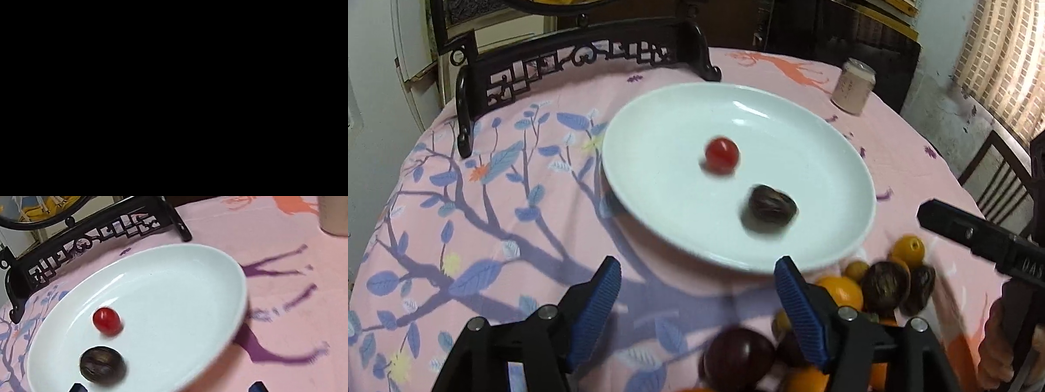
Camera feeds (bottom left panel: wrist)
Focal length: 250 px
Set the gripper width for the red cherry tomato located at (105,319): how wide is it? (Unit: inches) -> 1.1
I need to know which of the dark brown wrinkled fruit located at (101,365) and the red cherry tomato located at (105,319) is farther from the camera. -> red cherry tomato
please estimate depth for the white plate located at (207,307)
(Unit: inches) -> 10.2
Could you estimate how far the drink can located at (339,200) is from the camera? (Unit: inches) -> 9.3
